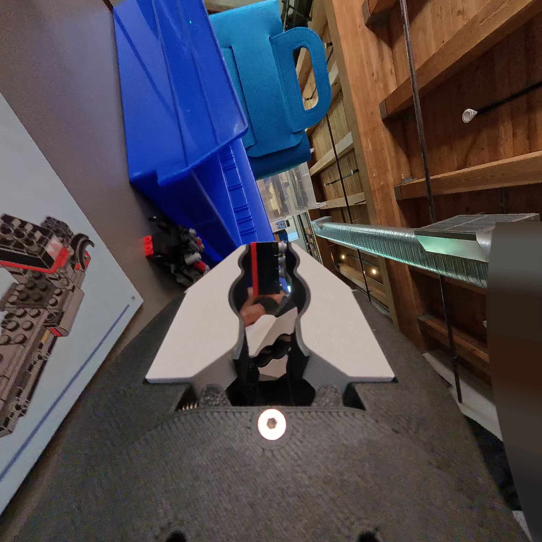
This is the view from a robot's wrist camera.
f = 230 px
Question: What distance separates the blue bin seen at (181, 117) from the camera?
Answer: Looks like 18.7 centimetres.

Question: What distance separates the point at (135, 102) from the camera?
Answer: Looks like 20.7 centimetres.

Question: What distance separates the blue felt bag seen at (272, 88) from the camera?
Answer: Looks like 49.5 centimetres.

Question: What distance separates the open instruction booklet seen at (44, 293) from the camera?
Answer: Looks like 8.8 centimetres.

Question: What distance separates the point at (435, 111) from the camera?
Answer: Looks like 288.7 centimetres.

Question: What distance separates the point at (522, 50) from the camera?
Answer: Looks like 192.5 centimetres.

